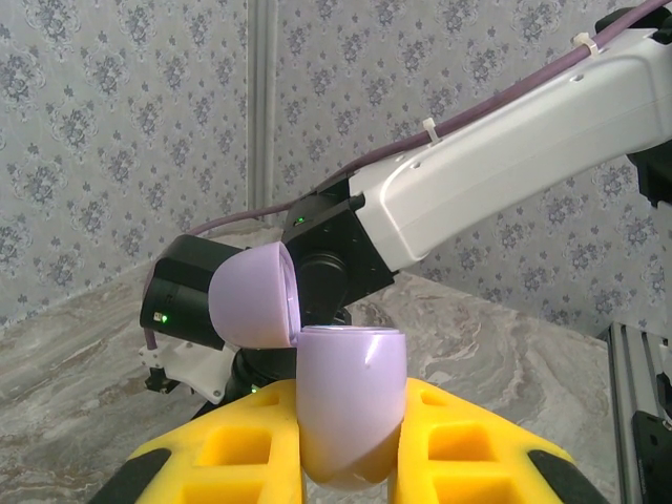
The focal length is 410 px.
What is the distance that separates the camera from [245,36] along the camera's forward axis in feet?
2.551

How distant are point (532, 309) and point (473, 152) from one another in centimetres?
62.7

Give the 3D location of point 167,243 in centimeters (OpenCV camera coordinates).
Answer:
(-30.9, -1.7, 76.2)

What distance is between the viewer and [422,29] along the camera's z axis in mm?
675

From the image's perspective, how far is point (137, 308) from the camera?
0.590 m

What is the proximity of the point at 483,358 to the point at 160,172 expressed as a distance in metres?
0.592

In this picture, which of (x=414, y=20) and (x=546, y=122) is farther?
(x=414, y=20)

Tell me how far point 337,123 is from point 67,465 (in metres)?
0.673

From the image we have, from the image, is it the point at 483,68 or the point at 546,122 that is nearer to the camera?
the point at 546,122

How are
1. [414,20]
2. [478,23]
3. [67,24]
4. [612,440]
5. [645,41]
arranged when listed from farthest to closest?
[414,20], [478,23], [67,24], [612,440], [645,41]

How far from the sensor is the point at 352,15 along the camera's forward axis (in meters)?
0.720

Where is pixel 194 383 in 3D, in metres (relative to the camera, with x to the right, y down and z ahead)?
(-0.102, 0.096, 0.300)

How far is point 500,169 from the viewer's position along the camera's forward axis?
0.216 m

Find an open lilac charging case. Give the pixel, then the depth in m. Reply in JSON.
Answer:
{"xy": [352, 403], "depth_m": 0.068}

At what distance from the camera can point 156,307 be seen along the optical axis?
0.260m

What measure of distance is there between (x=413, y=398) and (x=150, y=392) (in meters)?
0.458

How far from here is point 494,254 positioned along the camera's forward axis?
747mm

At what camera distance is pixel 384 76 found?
0.732 meters
